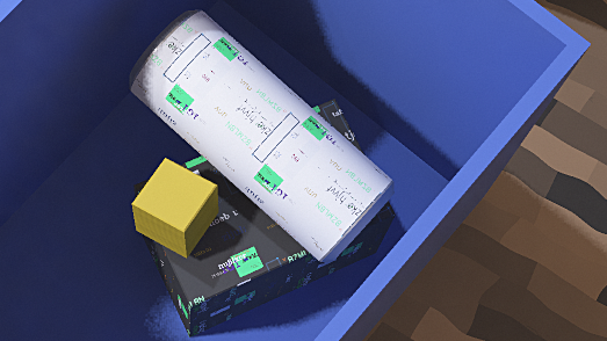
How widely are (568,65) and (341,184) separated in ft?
0.407

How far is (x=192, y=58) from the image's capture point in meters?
0.669

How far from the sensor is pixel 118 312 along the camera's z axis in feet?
2.532

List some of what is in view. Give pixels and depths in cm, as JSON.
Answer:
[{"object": "block", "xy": [175, 208], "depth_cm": 67.6}, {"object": "can", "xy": [260, 135], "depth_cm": 66.6}]

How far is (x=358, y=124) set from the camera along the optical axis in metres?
0.818

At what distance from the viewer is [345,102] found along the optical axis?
82.1 cm

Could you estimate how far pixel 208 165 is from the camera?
2.365 ft

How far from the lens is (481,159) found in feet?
1.919

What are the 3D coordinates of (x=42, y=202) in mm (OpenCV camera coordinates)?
(-146, 18, 787)

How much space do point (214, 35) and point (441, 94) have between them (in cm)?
12.6

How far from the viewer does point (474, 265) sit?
80.0 cm

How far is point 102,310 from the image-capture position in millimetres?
771

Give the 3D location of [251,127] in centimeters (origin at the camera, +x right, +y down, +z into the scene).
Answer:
(-2.5, -2.1, 66.7)
